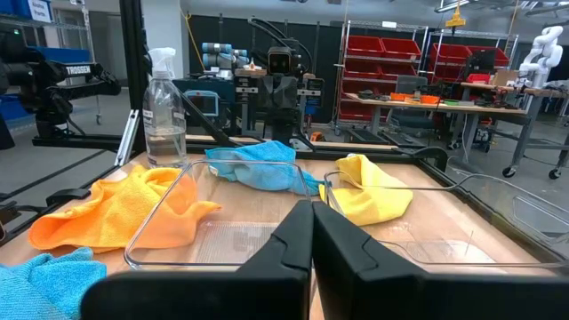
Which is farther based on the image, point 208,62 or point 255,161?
point 208,62

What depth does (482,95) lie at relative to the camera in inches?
136.87

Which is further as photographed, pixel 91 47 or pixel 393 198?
pixel 91 47

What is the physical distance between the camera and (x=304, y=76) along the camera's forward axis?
25.11 inches

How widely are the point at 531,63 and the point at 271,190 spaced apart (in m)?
3.500

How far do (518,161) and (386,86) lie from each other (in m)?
1.810

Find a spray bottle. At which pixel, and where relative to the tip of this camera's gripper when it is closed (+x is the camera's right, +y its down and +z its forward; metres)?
[164,106], offset (-0.260, -0.131, 0.475)

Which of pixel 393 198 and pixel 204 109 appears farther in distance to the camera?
pixel 204 109

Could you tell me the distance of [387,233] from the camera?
0.441 meters

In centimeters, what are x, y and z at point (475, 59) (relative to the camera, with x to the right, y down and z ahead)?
(254.6, -138.6, 385.4)

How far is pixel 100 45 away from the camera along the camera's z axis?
3.861 meters

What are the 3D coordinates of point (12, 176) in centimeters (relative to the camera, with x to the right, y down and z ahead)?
(-242.1, 13.0, 251.4)

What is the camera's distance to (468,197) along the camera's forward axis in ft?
1.811

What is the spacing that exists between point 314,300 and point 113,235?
0.267 metres

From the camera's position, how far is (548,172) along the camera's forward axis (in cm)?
317.6

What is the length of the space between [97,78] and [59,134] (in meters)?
0.237

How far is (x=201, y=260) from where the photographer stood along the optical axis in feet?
1.170

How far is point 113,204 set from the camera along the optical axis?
39.7 cm
